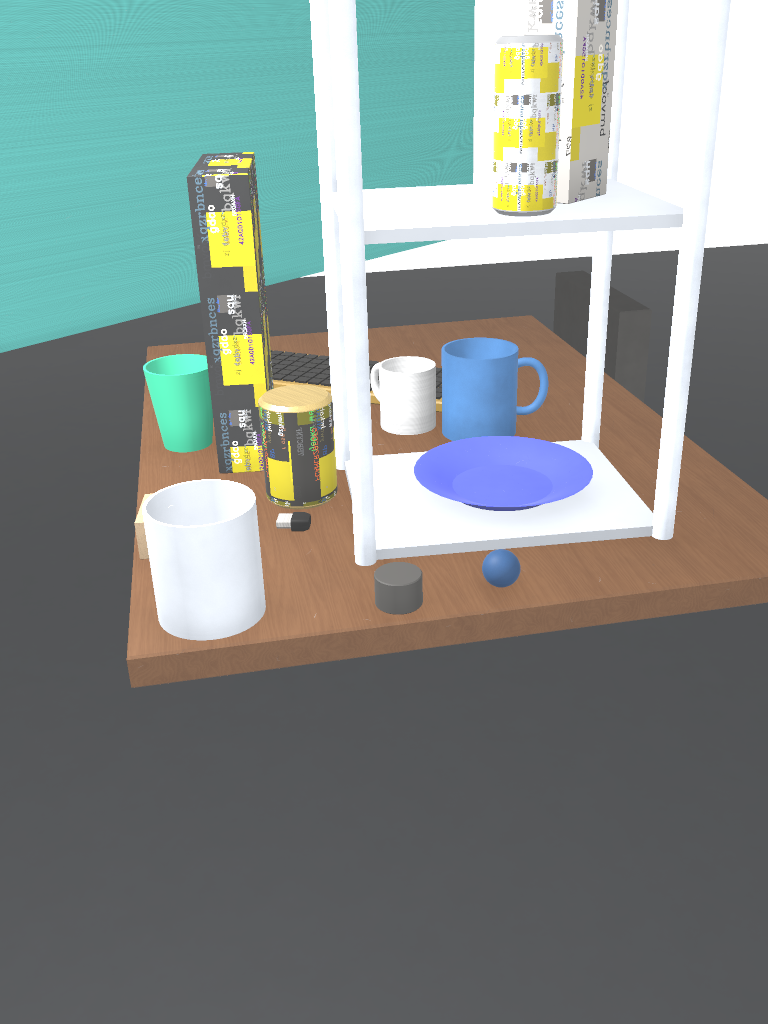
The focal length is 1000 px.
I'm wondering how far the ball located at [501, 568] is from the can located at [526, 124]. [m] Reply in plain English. Measured in 3D, the distance from the can located at [526, 124] to the ball located at [501, 568] is 0.357 m.
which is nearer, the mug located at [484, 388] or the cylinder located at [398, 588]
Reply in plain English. When the mug located at [484, 388] and the cylinder located at [398, 588] are compared by distance to the camera, the closer is the cylinder.
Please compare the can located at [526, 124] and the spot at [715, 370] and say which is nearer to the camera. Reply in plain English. In the comparison between the can located at [526, 124] and the spot at [715, 370], the closer to the camera is the can located at [526, 124].
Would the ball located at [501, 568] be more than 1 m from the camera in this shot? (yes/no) no
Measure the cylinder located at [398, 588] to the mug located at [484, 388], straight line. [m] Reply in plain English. distance from the cylinder located at [398, 588] to the mug located at [484, 388] is roughly 0.382 m
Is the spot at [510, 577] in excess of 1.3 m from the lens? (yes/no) no
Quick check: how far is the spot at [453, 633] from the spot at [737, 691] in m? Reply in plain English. The real-world distance between the spot at [453, 633] and the spot at [737, 691] is approximately 1.368 m.
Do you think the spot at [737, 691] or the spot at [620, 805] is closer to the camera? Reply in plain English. Measured from the camera, the closer of the spot at [737, 691] and the spot at [620, 805] is the spot at [620, 805].
